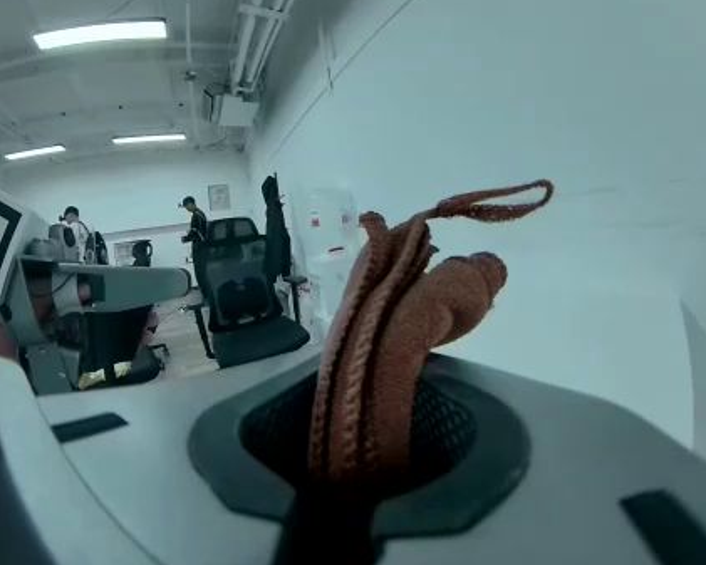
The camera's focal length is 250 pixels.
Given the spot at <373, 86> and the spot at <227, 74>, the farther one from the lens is the spot at <227, 74>.
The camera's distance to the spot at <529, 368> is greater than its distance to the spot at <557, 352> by 11 cm.
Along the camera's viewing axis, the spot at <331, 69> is 150 cm out.
